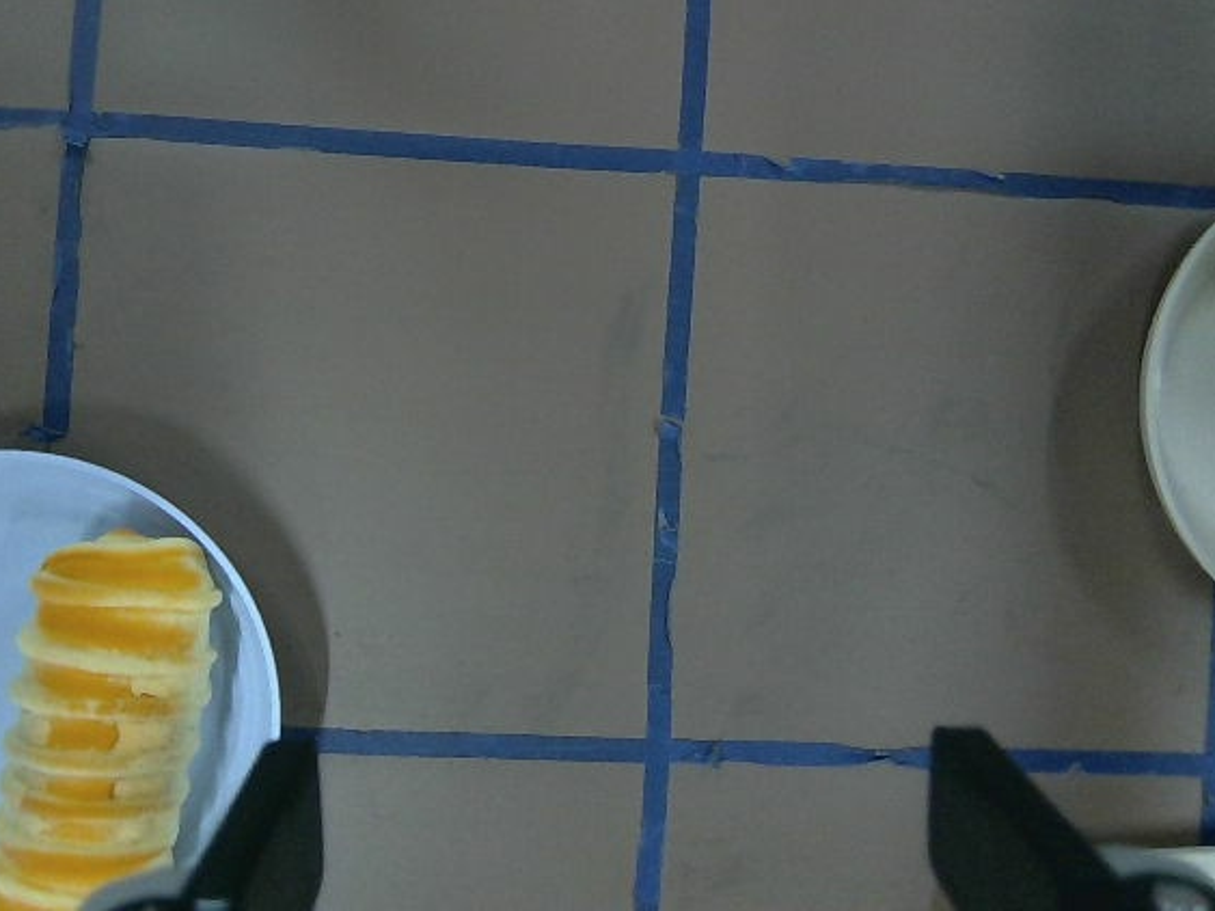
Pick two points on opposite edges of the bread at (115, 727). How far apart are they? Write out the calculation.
Real span: about 6.2 cm
Endpoints: (18, 714), (200, 740)
Span in the image = sqrt((200 - 18)^2 + (740 - 714)^2) = 184 px
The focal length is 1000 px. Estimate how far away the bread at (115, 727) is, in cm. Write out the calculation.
Depth = focal length * real span / span in the image = 1000 * 6.2 / 184 = 33.7 cm
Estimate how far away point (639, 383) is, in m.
0.402
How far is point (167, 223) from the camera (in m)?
0.390
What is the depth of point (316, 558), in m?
0.394
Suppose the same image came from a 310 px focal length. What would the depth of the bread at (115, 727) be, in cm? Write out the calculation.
Depth = focal length * real span / span in the image = 310 * 6.2 / 184 = 10.4 cm
